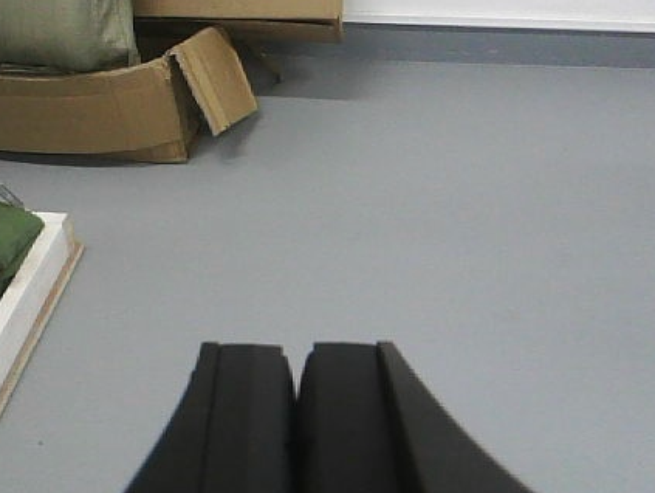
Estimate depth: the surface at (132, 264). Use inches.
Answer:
58.8
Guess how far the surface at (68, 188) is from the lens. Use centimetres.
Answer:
168.8
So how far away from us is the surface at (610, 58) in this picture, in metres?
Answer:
2.108
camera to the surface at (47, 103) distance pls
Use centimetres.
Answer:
161.0
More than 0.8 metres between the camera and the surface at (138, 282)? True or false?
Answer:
True.
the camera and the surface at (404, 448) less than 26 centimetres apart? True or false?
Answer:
True.
